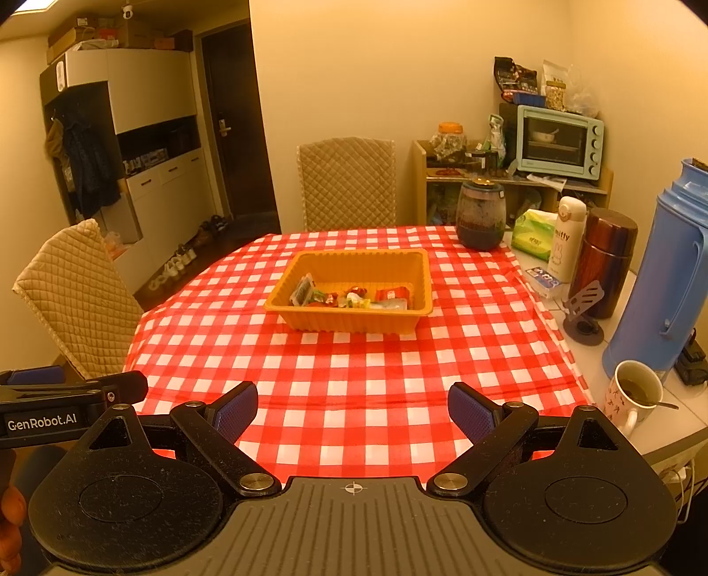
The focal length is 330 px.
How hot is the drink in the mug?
I can't tell its temperature from the photo.
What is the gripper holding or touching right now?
It doesn't appear to be holding anything.
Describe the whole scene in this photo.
A table with a red and white checkered cloth stands in a room, with an orange-yellow tray of small packaged items on it and quilted-looking chairs around it. To the right is a surface with a blue jug, a mug, bottles and a toaster oven behind them. In the back left are a dark door, white cabinets, hanging clothes and some shoes on the floor.
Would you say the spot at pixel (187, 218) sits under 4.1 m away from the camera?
Yes.
